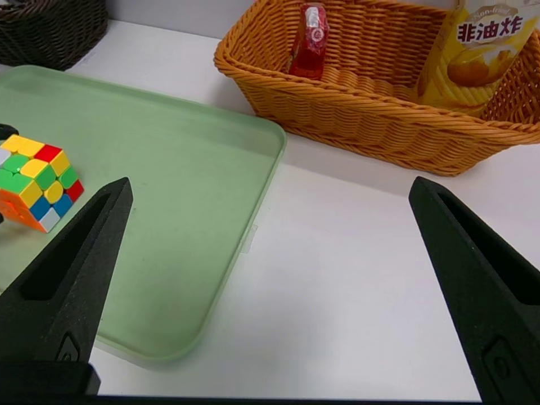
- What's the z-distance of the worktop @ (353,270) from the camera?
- Its depth is about 31.4 cm.
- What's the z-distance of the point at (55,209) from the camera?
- Its depth is about 31.2 cm.
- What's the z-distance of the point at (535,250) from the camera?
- Its depth is about 34.3 cm.
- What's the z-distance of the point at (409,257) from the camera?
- Its depth is about 32.8 cm.
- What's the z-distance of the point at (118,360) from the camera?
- Its depth is about 25.1 cm.
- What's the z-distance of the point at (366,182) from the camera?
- Its depth is about 38.1 cm.
